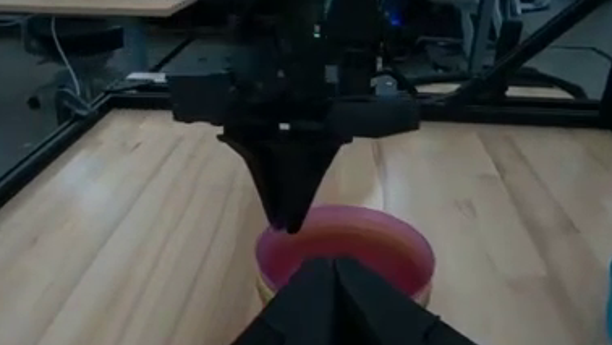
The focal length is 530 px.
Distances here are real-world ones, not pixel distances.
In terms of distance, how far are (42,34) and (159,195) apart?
250.8cm

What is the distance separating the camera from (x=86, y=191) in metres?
0.54

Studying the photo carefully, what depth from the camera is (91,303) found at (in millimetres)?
388

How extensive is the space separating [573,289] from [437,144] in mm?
292

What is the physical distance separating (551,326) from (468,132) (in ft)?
1.26

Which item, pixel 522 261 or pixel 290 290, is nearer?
pixel 290 290

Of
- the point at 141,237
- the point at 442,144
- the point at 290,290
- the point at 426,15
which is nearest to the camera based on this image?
the point at 290,290

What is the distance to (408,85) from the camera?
793 mm

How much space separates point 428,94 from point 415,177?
0.816ft

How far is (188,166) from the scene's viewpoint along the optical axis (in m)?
0.61

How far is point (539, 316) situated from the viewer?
39.5 cm

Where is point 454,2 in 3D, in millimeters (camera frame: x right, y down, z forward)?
(821, -944, 2972)

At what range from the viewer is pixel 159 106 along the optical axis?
781mm

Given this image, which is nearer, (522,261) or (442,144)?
(522,261)

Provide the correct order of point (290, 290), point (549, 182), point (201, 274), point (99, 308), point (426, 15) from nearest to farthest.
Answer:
point (290, 290) → point (99, 308) → point (201, 274) → point (549, 182) → point (426, 15)

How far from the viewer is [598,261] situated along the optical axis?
18.27 inches

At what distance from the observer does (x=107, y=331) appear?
0.36 m

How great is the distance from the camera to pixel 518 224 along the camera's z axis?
0.52m

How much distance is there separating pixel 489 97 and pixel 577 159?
0.562 feet

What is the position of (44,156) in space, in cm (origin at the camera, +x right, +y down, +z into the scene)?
(-30.4, -1.9, 59.8)

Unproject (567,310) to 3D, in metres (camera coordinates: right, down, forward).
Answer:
(0.201, 0.106, 0.404)

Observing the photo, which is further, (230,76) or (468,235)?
(468,235)

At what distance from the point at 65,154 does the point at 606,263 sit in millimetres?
586
